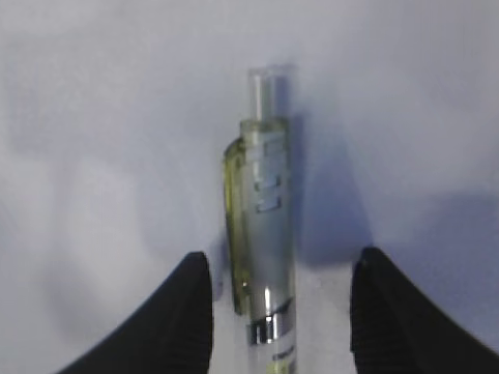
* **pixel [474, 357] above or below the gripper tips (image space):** Below
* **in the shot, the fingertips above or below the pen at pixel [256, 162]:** Below
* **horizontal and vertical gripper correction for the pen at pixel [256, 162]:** Left by 0.5 cm, up by 2.6 cm
